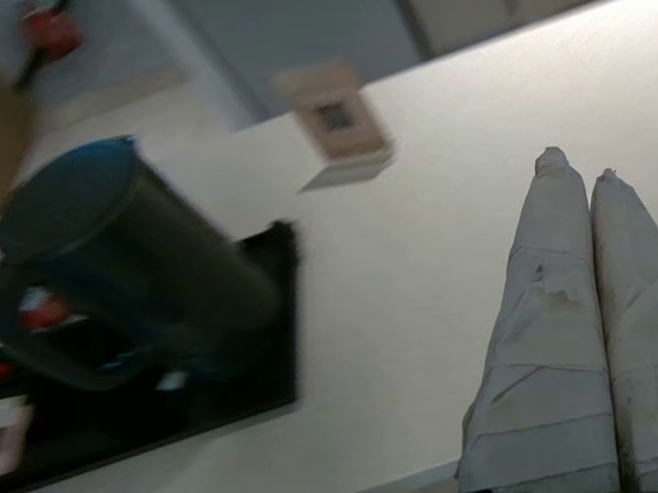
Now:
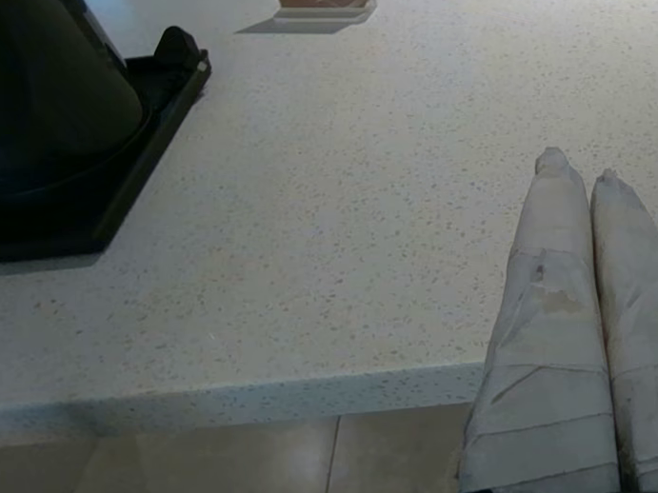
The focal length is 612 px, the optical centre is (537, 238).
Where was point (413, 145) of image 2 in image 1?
[469, 274]
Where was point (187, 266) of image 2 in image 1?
[359, 399]
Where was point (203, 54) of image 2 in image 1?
[294, 225]
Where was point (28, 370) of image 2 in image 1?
[297, 487]
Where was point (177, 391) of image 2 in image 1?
[391, 481]
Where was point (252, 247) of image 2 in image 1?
[394, 377]
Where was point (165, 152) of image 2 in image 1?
[302, 313]
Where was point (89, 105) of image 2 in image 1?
[255, 304]
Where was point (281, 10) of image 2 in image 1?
[329, 165]
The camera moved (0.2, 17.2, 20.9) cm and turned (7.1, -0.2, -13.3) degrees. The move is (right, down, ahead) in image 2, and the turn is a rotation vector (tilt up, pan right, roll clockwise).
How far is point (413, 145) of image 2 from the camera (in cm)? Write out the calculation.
Same point in image 1: (469, 274)
Lens distortion: small
With the camera's turn undone = (469, 274) rotated by (-7.1, 0.2, 13.3) degrees = (455, 334)
Parallax in y = 334 − 145 = 189 px
Pixels from centre = 334 − 238 = 96 px
Depth = (focal length × move down − pixels from centre × move ahead) / parallax = (612 × 17.2 − 96 × 20.9) / 189 = (10526.4 − 2006.4) / 189 = 8520 / 189 = 45.1 cm
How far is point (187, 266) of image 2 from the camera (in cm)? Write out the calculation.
Same point in image 1: (359, 399)
Lens distortion: small
With the camera's turn undone = (359, 399) rotated by (-7.1, 0.2, 13.3) degrees = (312, 435)
Parallax in y = 435 − 266 = 169 px
Pixels from centre = 435 − 238 = 197 px
Depth = (focal length × move down − pixels from centre × move ahead) / parallax = (612 × 17.2 − 197 × 20.9) / 169 = (10526.4 − 4117.3) / 169 = 6409.1 / 169 = 37.9 cm
